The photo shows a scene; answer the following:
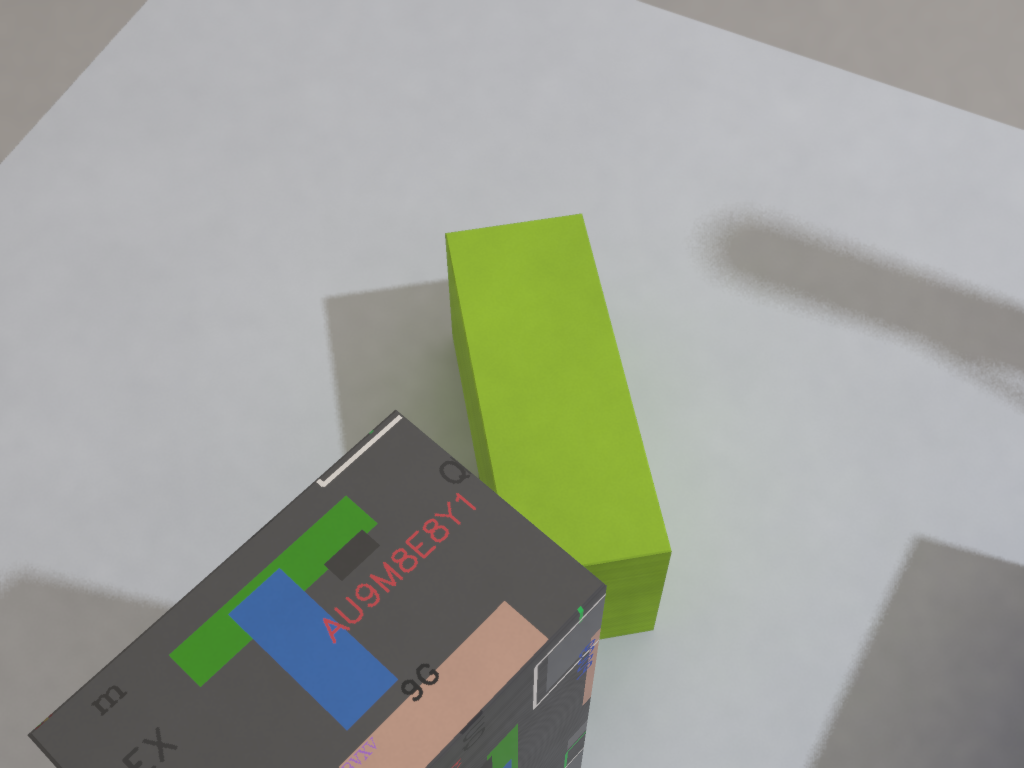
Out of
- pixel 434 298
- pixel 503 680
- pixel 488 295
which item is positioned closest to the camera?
pixel 503 680

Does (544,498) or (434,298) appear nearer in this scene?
(544,498)

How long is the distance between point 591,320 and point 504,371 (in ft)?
0.11

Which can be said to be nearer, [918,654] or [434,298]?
[918,654]

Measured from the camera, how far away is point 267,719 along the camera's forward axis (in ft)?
0.85

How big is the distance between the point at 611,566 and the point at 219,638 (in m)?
0.15

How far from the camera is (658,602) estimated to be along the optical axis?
422 mm

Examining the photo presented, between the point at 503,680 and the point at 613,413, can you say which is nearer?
the point at 503,680

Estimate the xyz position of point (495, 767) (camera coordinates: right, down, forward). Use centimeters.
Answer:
(-0.4, 8.5, 29.9)

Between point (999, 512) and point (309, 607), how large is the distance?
284mm

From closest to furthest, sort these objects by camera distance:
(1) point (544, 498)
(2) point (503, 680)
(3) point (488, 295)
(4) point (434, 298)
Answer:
(2) point (503, 680)
(1) point (544, 498)
(3) point (488, 295)
(4) point (434, 298)

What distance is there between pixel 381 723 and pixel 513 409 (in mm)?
167

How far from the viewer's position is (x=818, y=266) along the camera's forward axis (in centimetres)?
52.0

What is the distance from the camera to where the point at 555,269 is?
443 millimetres

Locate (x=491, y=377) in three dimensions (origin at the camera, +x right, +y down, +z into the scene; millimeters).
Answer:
(-6, -2, 421)

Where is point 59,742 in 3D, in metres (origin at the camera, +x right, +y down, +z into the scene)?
(-0.086, 0.068, 0.258)

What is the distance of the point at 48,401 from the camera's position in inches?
19.27

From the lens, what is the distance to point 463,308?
435mm

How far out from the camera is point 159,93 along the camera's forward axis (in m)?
0.57

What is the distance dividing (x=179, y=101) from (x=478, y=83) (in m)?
0.13

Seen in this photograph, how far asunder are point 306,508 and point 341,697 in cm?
4.2

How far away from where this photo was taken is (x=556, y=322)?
1.416ft

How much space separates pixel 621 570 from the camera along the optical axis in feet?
1.30
